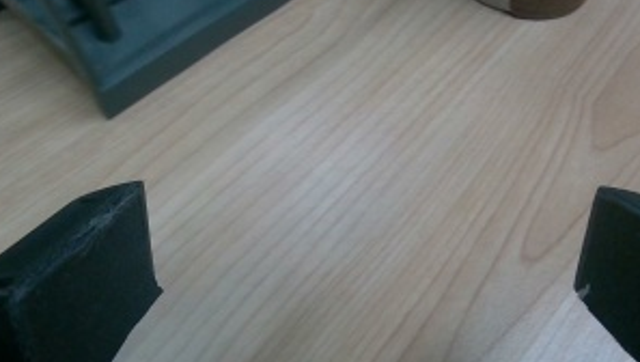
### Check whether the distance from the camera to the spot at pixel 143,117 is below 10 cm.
Nope

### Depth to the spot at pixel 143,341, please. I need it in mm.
128 mm

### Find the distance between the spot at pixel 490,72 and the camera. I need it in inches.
8 in

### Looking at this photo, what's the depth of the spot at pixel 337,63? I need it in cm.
19 cm

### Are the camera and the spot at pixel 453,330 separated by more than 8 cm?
Yep

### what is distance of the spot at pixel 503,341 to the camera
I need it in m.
0.13 m

